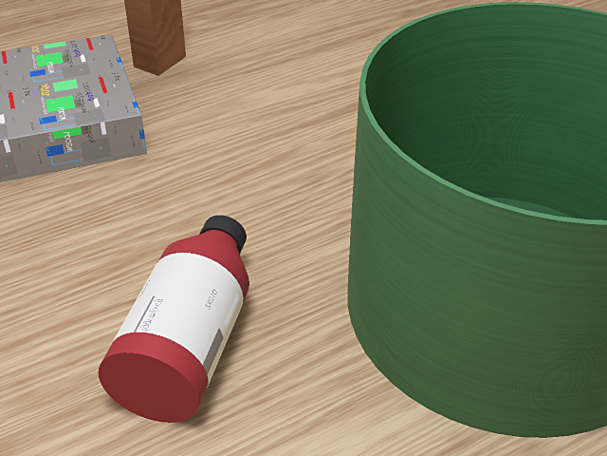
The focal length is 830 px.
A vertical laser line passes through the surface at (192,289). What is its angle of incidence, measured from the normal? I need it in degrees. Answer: 17
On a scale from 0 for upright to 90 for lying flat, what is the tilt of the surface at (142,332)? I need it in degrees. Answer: 78
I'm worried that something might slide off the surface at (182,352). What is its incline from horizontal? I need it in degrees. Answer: 38
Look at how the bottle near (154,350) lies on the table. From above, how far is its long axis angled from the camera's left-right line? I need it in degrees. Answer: 76
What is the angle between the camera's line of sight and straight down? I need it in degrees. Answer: 48
